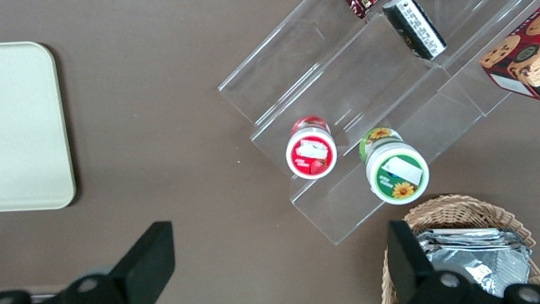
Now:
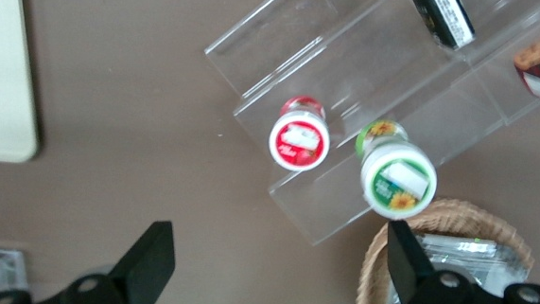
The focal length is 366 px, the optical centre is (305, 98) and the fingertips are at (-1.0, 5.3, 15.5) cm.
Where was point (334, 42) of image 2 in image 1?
[329, 66]
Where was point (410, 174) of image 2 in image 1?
[406, 165]
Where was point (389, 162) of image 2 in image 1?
[387, 158]
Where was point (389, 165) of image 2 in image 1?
[388, 160]
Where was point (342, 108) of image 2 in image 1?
[344, 122]
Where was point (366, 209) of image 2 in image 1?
[378, 206]
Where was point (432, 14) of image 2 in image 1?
[408, 33]
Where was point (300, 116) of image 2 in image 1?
[309, 132]
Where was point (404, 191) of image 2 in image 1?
[403, 180]
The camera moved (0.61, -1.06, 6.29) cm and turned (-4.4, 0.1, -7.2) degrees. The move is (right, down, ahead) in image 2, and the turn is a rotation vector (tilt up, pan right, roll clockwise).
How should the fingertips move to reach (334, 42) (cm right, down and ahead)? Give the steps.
Match in image 1: (329, 66)
Lens distortion: small
Without the rotation = (329, 66) rotated by (4.4, -0.1, 7.2) degrees = (334, 41)
Shift in y = 41 - 42 = -1 px, too small to triangulate
Estimated depth ~ 39.6 cm
Right of the camera = (x - centre x) * depth / focal length = (334 - 305) * 39.6 / 366 = 3.1 cm
Down from the camera = (y - centre y) * depth / focal length = (42 - 98) * 39.6 / 366 = -6.1 cm
Offset = (right, down, depth) - fingertips = (3.1, -6.1, 39.6) - (-1.0, 5.3, 15.5) = (4.1, -11.4, 24.1) cm
Between the fingers? no
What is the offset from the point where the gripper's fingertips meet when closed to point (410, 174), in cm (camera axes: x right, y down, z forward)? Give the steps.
Match in image 1: (406, 165)
Lens distortion: small
Without the rotation = (406, 165) rotated by (4.4, -0.1, 7.2) degrees = (397, 148)
Shift in y = 148 - 174 = -26 px
Pixels from centre = 148 - 98 = 50 px
Depth = (focal length * move down - pixels from centre * move ahead) / shift = (366 * (-1.06) - 50 * 6.29) / (-26) = (-387.96 - 314.5) / (-26) = -702.46 / (-26) = 27.0 cm
Right of the camera = (x - centre x) * depth / focal length = (410 - 305) * 27.0 / 366 = 7.7 cm
Down from the camera = (y - centre y) * depth / focal length = (174 - 98) * 27.0 / 366 = 5.6 cm
Offset = (right, down, depth) - fingertips = (7.7, 5.6, 27.0) - (-1.0, 5.3, 15.5) = (8.7, 0.3, 11.5) cm
Between the fingers? no
